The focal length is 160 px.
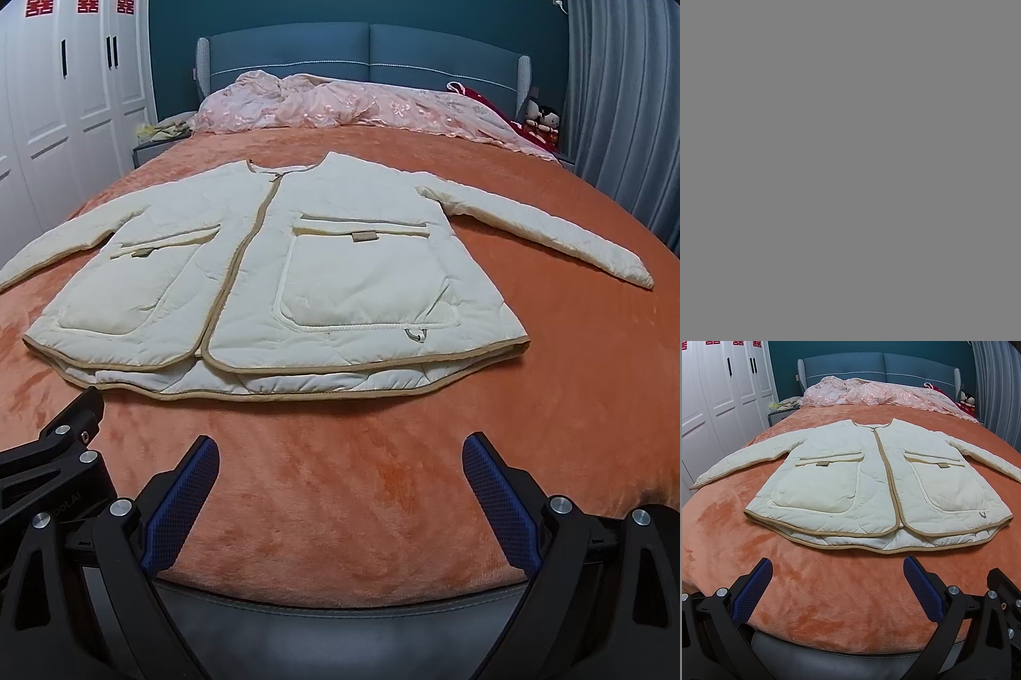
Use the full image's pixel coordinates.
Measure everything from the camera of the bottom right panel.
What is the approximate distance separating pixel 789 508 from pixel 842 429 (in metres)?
0.396

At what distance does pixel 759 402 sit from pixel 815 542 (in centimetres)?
189.3

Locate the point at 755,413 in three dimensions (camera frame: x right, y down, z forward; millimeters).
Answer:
(-990, -1036, 1224)

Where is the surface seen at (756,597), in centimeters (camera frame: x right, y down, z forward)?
(-5.5, 5.3, 7.3)

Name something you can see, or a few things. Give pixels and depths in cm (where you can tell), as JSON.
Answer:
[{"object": "headboard", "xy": [879, 367]}, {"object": "jacket", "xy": [876, 482], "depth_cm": 26.9}, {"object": "wardrobe doors", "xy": [694, 406]}, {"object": "orange blanket", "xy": [837, 588], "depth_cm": 15.9}, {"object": "bed", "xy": [811, 588], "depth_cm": 15.8}]

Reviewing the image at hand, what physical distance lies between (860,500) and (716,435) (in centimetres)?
130.8

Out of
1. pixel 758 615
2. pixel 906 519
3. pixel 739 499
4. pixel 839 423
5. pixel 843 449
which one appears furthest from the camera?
pixel 839 423

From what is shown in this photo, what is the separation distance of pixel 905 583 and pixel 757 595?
0.149m

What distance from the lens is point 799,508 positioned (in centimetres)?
22.5

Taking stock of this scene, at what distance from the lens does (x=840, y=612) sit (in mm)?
141

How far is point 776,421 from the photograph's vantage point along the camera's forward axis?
1.508 metres

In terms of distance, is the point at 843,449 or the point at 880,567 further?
the point at 843,449

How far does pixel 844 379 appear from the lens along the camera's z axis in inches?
49.09

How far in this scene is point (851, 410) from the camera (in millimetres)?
907

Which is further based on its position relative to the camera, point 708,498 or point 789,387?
point 789,387

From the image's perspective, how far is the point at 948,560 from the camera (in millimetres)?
172

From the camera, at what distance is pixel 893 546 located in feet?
0.608

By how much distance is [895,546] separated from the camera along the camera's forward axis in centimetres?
18.5
